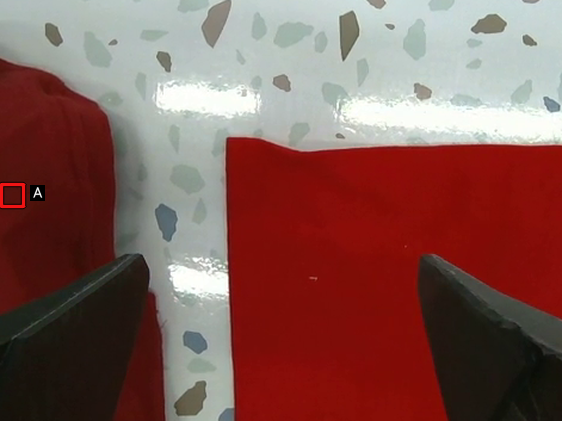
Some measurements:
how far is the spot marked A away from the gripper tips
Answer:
Roughly 12.4 centimeters
